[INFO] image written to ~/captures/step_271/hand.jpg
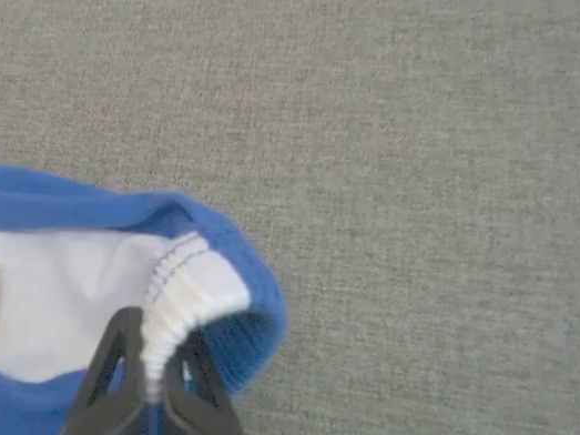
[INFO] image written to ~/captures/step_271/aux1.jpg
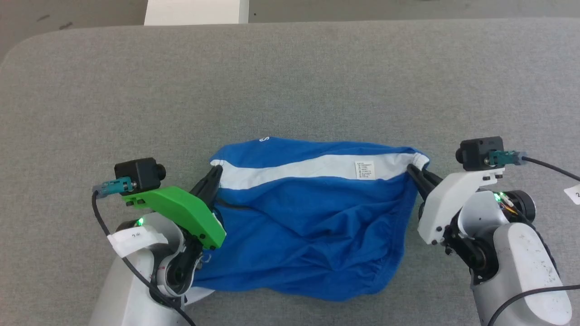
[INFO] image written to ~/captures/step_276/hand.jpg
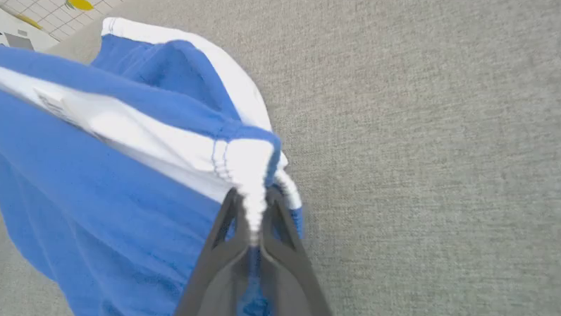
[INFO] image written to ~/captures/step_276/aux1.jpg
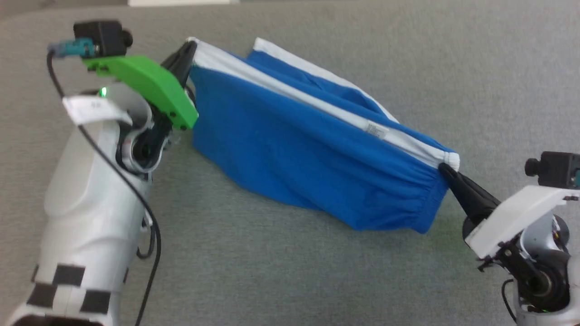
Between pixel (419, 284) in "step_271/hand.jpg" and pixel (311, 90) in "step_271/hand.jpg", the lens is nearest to pixel (419, 284) in "step_271/hand.jpg".
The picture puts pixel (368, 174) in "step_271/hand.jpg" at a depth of 0.15 metres.
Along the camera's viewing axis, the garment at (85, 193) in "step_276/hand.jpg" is 0.14 metres out.
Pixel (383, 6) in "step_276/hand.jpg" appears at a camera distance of 0.18 metres.
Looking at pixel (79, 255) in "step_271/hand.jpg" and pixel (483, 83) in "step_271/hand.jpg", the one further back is pixel (483, 83) in "step_271/hand.jpg".
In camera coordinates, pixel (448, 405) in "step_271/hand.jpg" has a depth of 0.13 metres.
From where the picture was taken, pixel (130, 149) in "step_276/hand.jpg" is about 0.13 metres away.
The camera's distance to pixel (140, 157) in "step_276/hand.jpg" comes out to 0.13 metres.
